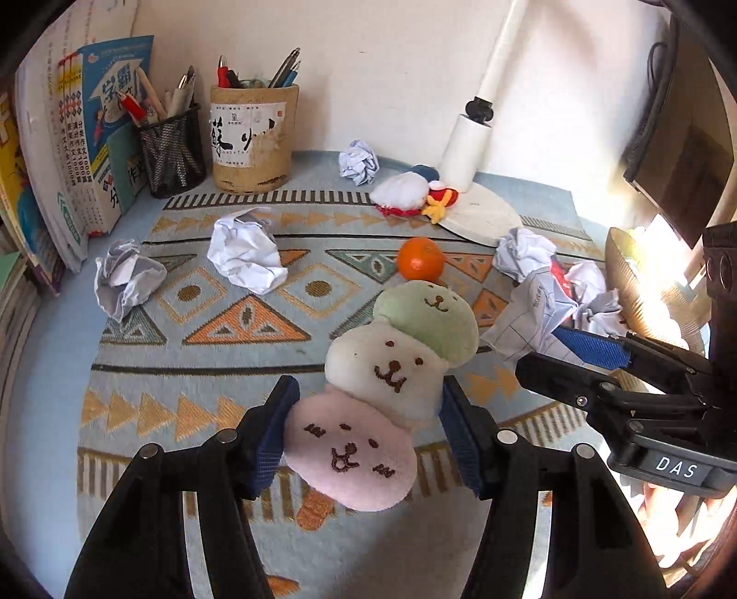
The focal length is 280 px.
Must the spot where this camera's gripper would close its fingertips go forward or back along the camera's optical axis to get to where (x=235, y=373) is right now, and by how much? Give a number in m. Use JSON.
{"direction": "forward", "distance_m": 0.024}

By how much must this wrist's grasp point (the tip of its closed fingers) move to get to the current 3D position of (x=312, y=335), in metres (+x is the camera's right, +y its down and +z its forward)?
(-0.034, -0.017, 0.052)

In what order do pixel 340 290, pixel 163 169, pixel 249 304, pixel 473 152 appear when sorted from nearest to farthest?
pixel 249 304, pixel 340 290, pixel 163 169, pixel 473 152

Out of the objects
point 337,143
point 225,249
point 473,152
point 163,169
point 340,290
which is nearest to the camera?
point 225,249

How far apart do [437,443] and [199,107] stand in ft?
1.269

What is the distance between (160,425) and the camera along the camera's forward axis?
122mm

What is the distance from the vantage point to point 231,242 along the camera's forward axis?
169 mm

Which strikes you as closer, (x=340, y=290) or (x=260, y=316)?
(x=260, y=316)

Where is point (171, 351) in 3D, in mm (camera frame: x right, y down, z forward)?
(-126, 29, 152)

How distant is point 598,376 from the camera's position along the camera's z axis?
8.9 cm

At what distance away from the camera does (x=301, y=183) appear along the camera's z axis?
30.8cm

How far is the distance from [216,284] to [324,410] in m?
0.148

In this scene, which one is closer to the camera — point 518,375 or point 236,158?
point 518,375

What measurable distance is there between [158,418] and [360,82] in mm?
394

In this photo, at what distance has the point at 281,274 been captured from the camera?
7.27 inches

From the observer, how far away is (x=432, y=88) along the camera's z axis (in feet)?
0.939

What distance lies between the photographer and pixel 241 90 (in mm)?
188

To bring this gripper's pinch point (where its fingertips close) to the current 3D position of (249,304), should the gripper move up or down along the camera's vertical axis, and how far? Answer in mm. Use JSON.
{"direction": "up", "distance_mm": 37}

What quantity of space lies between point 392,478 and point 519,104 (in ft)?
1.604

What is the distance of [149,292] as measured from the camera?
0.532ft

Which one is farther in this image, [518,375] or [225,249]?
[225,249]

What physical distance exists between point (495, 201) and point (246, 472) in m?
0.408

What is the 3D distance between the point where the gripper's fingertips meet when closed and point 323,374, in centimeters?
4.4

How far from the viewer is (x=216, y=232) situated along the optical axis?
0.564 ft

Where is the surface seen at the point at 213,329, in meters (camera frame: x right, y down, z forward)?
(-0.101, 0.014, 0.169)

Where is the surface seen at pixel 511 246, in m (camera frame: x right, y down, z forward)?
(0.135, -0.057, 0.233)

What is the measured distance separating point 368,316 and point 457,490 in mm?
131
